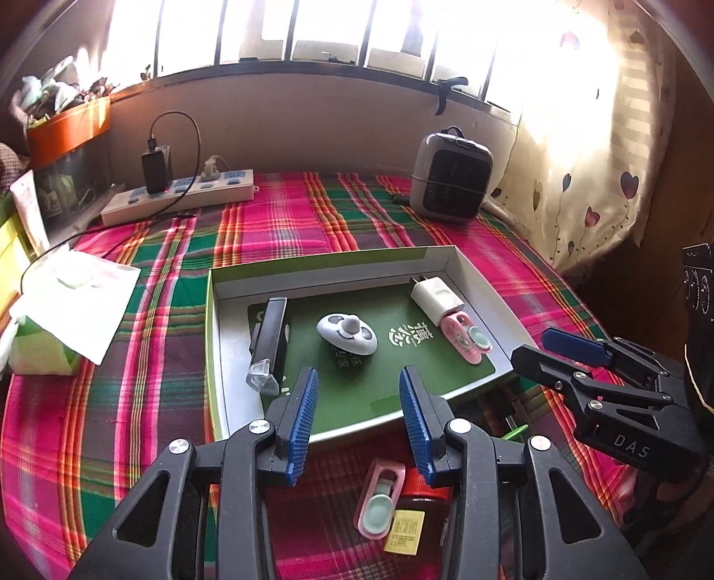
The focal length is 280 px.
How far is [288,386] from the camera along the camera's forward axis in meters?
0.176

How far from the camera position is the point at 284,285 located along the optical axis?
0.764 ft

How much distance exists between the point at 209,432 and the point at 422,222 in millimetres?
373

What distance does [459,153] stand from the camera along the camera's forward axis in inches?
12.71

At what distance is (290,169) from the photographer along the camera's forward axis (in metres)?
0.492

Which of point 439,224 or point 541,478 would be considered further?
point 439,224

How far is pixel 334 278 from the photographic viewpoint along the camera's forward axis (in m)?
0.247

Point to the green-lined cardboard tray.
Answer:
(214,330)

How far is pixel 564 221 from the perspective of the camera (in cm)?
46.4

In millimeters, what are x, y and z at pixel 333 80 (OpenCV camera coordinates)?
(-42, -415, 387)

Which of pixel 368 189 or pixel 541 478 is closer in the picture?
pixel 541 478

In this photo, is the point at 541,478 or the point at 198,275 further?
the point at 198,275

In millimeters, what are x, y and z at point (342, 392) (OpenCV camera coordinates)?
(-9, 61, 180)

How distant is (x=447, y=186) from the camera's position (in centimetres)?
35.5

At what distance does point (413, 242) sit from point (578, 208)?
0.462 m

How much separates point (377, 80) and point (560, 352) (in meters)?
0.532

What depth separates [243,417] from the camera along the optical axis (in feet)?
0.505

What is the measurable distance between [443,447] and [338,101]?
552 mm
